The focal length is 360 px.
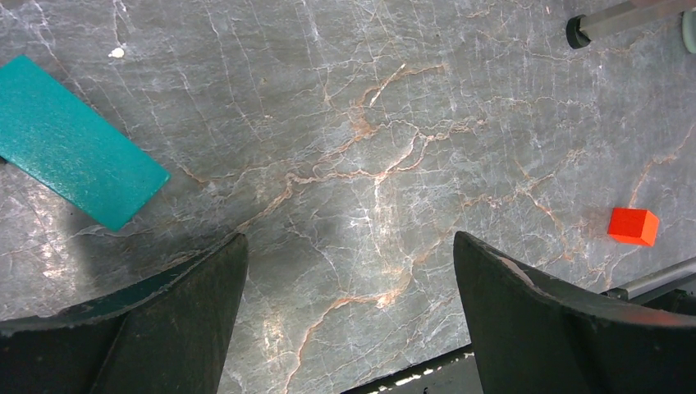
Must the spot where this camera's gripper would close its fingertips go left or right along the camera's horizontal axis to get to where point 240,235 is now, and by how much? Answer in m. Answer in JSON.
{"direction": "left", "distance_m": 0.043}

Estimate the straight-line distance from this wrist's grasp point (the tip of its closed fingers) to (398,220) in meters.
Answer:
0.052

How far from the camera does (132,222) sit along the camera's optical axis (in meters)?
0.132

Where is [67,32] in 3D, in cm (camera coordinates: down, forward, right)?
(-5.7, 12.0, -9.8)

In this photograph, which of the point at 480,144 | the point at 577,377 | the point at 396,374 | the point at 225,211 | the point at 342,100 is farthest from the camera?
the point at 480,144

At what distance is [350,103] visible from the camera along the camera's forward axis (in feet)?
0.577

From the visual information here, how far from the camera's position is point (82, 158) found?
0.340ft

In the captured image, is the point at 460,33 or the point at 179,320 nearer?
the point at 179,320

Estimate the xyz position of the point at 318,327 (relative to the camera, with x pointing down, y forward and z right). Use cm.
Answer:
(6.3, 17.3, -1.7)

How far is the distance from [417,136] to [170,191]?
0.127m

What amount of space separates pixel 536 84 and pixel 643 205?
0.198 metres

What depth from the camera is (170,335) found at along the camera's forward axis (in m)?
0.086

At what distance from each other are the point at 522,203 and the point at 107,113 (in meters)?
0.242

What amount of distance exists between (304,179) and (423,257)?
0.086 m

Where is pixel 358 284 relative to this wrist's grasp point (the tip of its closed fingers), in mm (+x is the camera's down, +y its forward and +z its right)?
(26, 34, 4)

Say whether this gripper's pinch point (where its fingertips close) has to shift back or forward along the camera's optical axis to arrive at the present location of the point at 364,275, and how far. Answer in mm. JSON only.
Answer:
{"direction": "forward", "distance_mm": 36}

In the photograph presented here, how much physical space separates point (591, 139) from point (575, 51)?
7.2cm

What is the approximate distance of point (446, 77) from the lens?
206 mm

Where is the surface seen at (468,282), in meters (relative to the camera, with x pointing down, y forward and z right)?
(0.031, 0.129, 0.042)

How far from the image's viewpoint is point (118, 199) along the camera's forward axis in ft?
0.357

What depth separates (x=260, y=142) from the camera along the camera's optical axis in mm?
155

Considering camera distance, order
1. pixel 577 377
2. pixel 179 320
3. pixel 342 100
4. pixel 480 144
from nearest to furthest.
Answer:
pixel 577 377, pixel 179 320, pixel 342 100, pixel 480 144

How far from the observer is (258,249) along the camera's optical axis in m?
0.157

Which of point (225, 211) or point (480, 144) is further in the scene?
point (480, 144)

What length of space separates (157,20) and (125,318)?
0.377 ft

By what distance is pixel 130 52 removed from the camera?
12.9 cm

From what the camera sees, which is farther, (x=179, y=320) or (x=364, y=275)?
(x=364, y=275)
